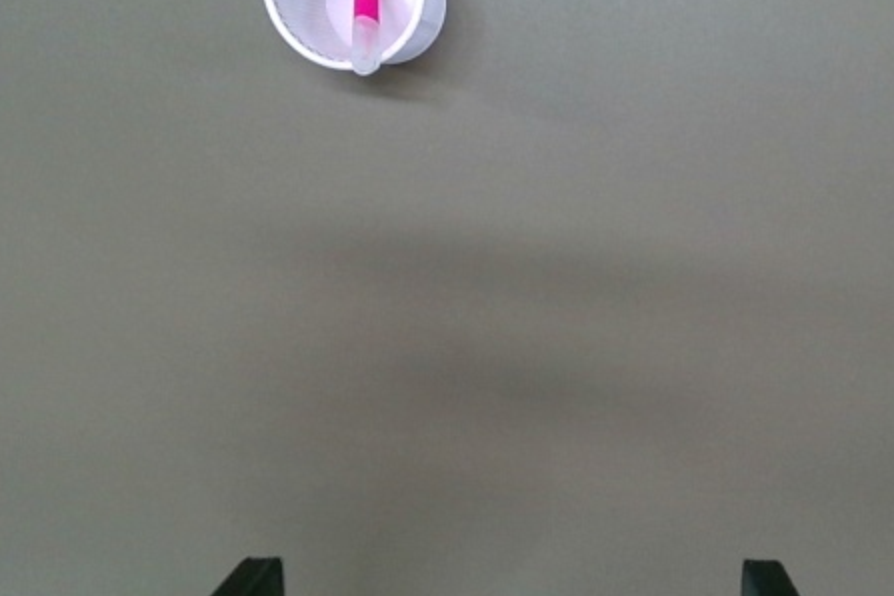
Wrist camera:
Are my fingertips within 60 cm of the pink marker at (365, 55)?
Yep.

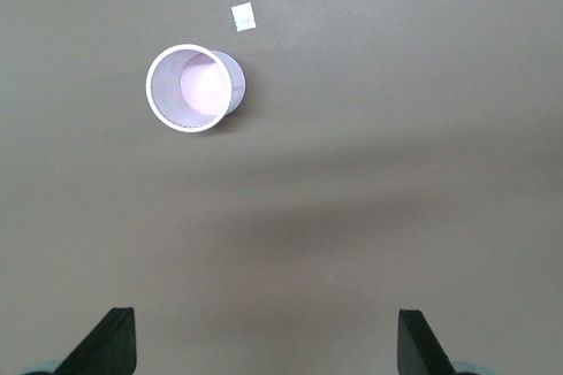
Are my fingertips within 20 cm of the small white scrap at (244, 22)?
Nope.

